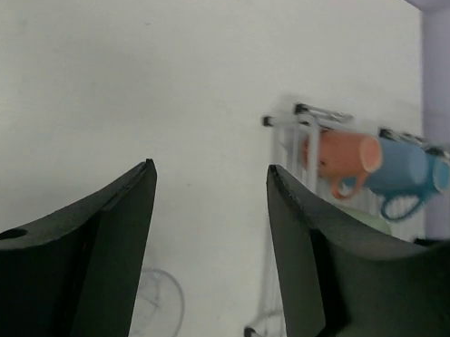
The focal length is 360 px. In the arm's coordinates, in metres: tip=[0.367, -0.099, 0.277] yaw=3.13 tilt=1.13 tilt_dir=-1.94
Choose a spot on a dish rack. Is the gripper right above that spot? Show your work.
Dish rack: at (259, 329)
Going straight down, the gripper lands at: (65, 170)
Gap right in the image ≈ 0.270 m
Gap up in the image ≈ -0.219 m
Image right, in the arm's axes = (cos(yaw), sin(yaw)) = (cos(3.13), sin(3.13)) = (-1.000, 0.012)
Image up, in the arm's axes = (-sin(yaw), cos(yaw)) = (-0.012, -1.000)
Move = gap right * image right + gap up * image up = 0.270 * (-1.000, 0.012) + (-0.219) * (-0.012, -1.000) = (-0.267, 0.222) m
Goal = tip + move = (0.367, -0.099) + (-0.267, 0.222) = (0.100, 0.123) m
Distance to move = sqrt((-0.267)^2 + 0.222^2) = 0.347 m
Lined up (within 0.02 m)? 0.347 >= 0.02, so no
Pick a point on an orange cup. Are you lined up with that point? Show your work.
Orange cup: at (347, 153)
Going straight down, the gripper lands at: (65, 170)
Gap right in the image ≈ 0.302 m
Gap up in the image ≈ 0.025 m
Image right, in the arm's axes = (cos(yaw), sin(yaw)) = (cos(3.13), sin(3.13)) = (-1.000, 0.012)
Image up, in the arm's axes = (-sin(yaw), cos(yaw)) = (-0.012, -1.000)
Move = gap right * image right + gap up * image up = 0.302 * (-1.000, 0.012) + 0.025 * (-0.012, -1.000) = (-0.302, -0.021) m
Goal = tip + move = (0.367, -0.099) + (-0.302, -0.021) = (0.065, -0.120) m
Distance to move = sqrt((-0.302)^2 + (-0.021)^2) = 0.303 m
Lined up (within 0.02 m)? 0.303 >= 0.02, so no
